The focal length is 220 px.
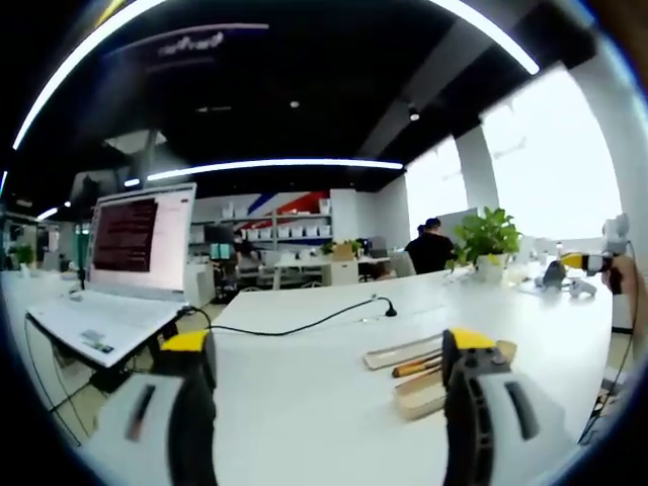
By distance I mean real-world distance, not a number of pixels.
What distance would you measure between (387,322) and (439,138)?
3.569m

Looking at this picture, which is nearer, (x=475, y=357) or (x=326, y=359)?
(x=475, y=357)

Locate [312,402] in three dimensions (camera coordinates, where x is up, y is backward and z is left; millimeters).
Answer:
(-221, -226, 24)

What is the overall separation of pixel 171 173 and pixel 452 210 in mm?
5154

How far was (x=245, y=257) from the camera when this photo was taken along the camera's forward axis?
4039 millimetres

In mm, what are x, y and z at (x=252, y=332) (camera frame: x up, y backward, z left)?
(-233, -473, 195)

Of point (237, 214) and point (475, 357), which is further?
point (237, 214)

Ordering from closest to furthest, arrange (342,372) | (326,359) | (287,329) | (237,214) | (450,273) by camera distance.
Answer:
(342,372)
(326,359)
(287,329)
(450,273)
(237,214)

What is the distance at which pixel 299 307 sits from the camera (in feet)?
2.418

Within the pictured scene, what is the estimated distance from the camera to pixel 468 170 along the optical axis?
2.510m

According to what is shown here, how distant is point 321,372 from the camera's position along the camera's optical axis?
1.017 feet

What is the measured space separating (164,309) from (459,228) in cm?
127.4

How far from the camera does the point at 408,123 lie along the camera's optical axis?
8.782 feet

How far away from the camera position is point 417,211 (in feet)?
13.050

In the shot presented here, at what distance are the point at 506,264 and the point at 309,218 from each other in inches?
182.72

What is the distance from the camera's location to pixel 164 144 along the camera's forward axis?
237.8cm

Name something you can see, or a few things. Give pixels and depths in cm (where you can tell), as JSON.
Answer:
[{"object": "black cable", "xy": [303, 328]}, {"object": "white table", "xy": [304, 375], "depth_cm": 29.9}, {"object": "open laptop", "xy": [127, 268]}, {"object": "seated person", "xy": [432, 248]}]

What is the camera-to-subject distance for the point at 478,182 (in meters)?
2.357
